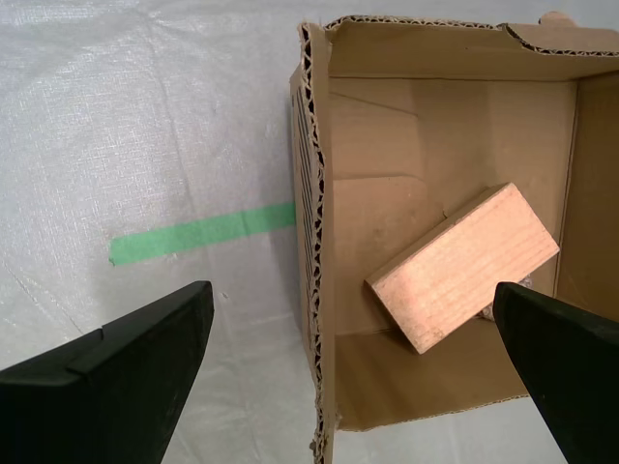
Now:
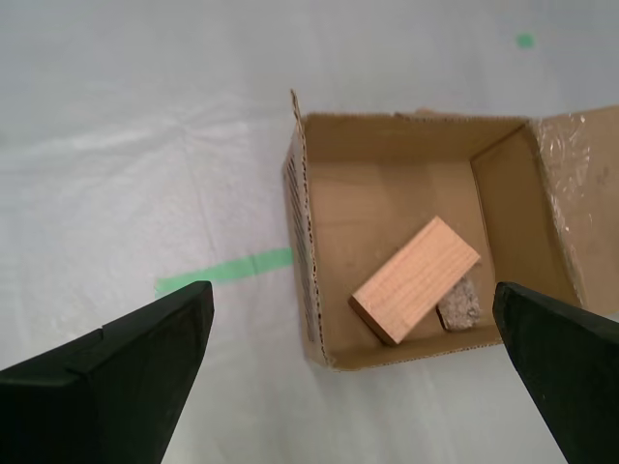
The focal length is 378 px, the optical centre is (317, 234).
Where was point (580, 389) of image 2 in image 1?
on the gripper
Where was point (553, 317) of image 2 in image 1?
on the gripper
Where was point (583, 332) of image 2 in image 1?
on the gripper
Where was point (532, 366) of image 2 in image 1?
on the gripper
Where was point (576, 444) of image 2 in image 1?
on the gripper
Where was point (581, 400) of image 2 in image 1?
on the gripper
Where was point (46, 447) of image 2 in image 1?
on the gripper
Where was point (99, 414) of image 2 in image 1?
on the gripper
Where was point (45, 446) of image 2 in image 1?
on the gripper
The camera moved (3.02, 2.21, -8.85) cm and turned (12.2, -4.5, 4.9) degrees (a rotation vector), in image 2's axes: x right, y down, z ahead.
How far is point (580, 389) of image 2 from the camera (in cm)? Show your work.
Match in image 1: it moves with the camera, so can't triangulate
Depth by eye ≈ 7.5 cm
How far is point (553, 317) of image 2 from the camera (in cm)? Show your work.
Match in image 1: it moves with the camera, so can't triangulate
Depth by eye ≈ 8.1 cm
